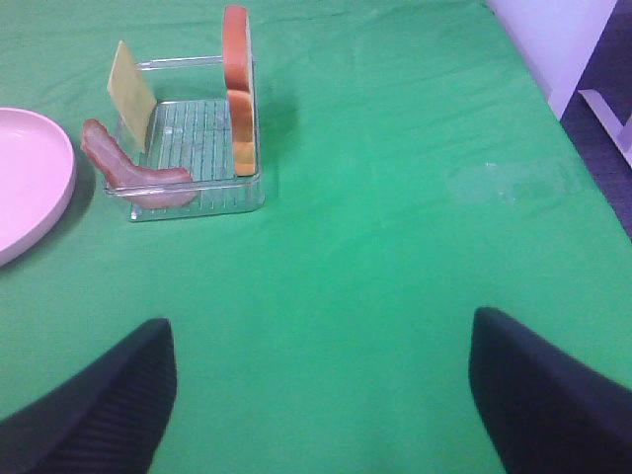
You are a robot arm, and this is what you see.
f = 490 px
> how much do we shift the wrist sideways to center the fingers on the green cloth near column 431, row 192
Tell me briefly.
My estimate is 117 mm to the right.
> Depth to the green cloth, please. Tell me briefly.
Depth: 473 mm.
